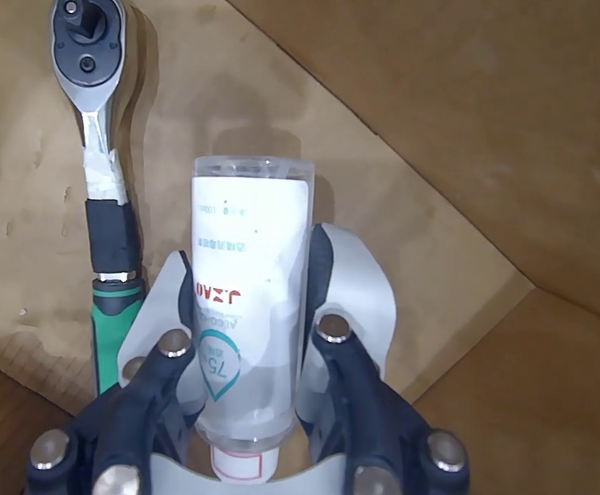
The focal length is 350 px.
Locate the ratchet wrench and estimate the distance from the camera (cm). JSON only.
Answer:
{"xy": [91, 45], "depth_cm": 13.0}

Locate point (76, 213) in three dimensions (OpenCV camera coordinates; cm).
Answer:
(-11.4, -1.6, 16.6)

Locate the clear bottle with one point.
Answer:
(249, 203)

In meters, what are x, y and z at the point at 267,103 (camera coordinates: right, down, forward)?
(-0.017, -0.068, 0.166)

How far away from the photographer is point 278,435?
0.11m

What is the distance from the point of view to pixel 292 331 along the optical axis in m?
0.11

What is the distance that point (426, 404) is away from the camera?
22.3 cm

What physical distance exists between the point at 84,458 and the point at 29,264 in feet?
0.48

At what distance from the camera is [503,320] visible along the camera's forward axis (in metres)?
0.22

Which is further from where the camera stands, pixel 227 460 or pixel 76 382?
pixel 76 382

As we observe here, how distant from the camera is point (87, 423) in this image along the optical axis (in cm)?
7.3

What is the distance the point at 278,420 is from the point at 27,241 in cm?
15.5

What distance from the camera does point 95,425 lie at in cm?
7.3

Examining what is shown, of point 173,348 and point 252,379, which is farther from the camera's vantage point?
point 252,379

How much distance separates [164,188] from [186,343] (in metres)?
0.11

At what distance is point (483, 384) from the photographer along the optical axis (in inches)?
8.20

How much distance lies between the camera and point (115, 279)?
159mm

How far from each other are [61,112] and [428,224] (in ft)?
0.64

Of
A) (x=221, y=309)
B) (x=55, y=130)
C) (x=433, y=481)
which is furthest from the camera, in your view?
(x=55, y=130)
